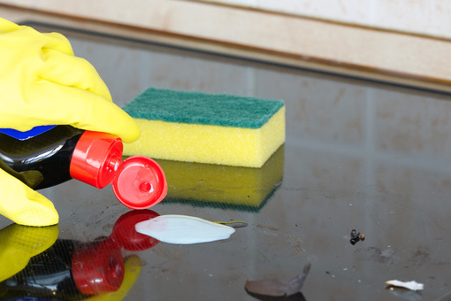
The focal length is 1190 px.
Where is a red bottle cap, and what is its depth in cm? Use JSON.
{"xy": [116, 172], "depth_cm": 69.5}
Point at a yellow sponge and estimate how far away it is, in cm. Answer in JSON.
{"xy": [207, 127], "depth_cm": 76.9}
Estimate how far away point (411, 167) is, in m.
0.771
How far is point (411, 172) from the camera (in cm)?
76.4
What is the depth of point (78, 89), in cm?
67.3
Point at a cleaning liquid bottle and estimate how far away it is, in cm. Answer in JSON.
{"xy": [75, 162], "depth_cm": 68.3}
